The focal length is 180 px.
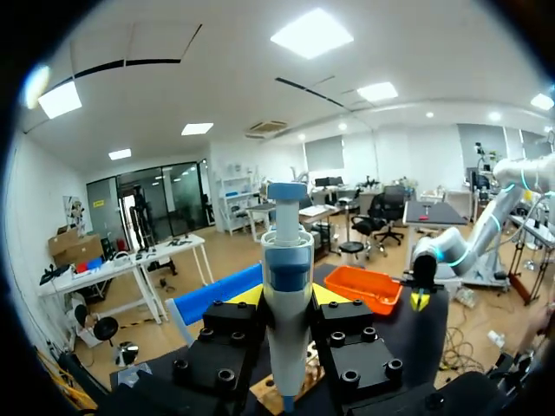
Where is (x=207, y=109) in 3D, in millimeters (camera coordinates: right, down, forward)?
(-1316, -1799, 2508)

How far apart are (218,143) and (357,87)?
3.86 m

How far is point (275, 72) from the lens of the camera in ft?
5.79

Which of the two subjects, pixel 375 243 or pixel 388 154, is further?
pixel 388 154

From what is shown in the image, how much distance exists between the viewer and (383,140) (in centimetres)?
435.1

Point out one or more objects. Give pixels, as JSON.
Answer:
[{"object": "pipette", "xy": [286, 261]}]

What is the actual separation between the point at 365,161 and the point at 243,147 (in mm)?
3679

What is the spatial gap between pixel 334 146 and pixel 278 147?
1.87 meters

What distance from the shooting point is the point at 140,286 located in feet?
4.24

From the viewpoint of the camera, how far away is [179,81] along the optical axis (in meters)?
1.46

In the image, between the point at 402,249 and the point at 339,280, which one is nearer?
the point at 339,280

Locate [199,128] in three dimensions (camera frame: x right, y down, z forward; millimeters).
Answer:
(-1777, -1817, 3185)

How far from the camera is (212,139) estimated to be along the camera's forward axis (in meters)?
4.37

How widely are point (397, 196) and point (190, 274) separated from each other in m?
3.76

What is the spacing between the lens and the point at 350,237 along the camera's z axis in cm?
339.7

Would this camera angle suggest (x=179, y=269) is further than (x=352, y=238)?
No

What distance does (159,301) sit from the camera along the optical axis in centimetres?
174.2

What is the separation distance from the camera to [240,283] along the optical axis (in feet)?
1.45
